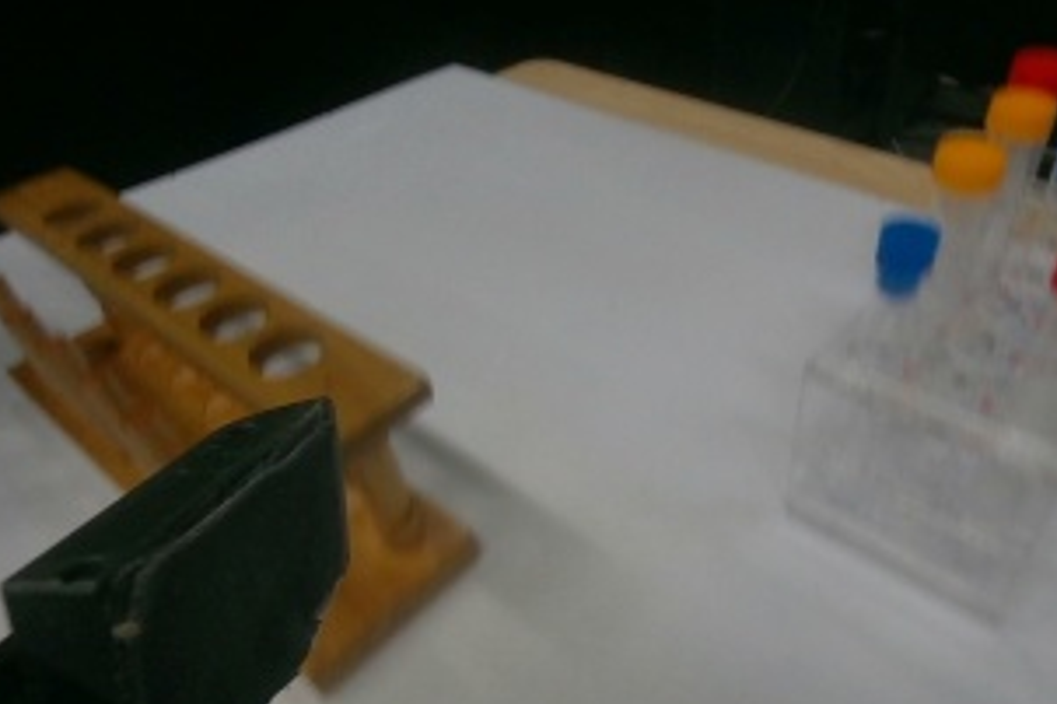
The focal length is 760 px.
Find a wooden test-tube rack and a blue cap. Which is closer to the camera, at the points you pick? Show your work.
Wooden test-tube rack: at (208, 352), depth ≈ 23.1 cm
Blue cap: at (911, 232), depth ≈ 20.4 cm
Compare the depths: 20.4 < 23.1
Answer: blue cap
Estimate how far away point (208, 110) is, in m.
0.98
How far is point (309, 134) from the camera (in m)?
0.56
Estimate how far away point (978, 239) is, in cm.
24.8
